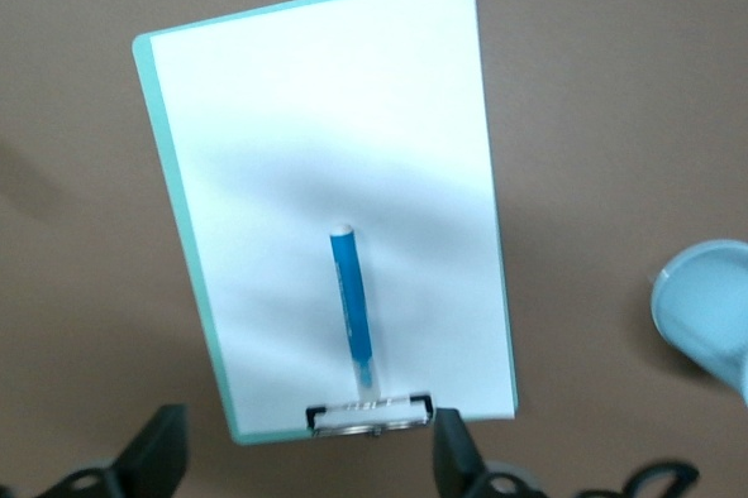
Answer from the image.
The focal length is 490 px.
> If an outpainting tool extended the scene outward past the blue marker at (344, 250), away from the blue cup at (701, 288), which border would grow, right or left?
left
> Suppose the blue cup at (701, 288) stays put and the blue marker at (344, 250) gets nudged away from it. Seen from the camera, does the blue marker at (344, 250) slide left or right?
left
